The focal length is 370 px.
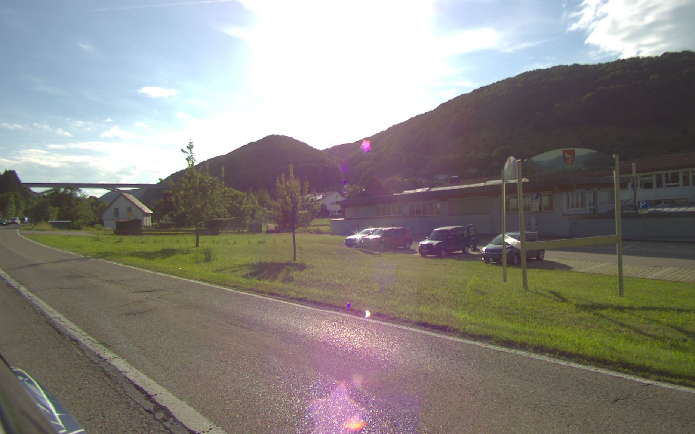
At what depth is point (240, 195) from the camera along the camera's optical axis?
78.7 m

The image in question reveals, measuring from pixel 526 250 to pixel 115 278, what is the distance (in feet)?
33.7

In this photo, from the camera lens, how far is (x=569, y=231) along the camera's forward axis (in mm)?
31529

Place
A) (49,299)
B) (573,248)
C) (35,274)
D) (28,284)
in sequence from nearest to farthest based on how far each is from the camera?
(49,299), (28,284), (35,274), (573,248)

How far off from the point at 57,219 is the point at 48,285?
7876cm

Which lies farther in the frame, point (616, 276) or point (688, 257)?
point (688, 257)

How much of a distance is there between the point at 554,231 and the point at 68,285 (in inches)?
1343

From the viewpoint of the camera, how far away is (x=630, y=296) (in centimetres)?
958

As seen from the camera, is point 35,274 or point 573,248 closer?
point 35,274

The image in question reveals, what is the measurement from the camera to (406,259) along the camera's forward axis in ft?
73.5

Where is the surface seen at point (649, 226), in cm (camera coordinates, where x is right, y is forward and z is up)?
(2223, 2784, -68)

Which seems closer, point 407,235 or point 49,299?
point 49,299

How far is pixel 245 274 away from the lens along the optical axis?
11.8 metres

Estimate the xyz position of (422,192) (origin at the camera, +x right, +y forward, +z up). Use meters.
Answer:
(10.23, 51.28, 3.33)

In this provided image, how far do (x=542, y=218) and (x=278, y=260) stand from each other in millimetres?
25666

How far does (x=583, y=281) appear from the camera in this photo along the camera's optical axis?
42.2ft

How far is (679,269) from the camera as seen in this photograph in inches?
654

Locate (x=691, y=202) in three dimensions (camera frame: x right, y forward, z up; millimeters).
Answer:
(35296, 38856, 1418)

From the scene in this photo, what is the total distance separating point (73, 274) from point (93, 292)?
3608mm

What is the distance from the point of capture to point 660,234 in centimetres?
2741

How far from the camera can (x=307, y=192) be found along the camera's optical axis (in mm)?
18363

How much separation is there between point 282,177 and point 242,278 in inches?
305

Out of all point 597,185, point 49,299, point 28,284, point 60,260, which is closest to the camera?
point 49,299
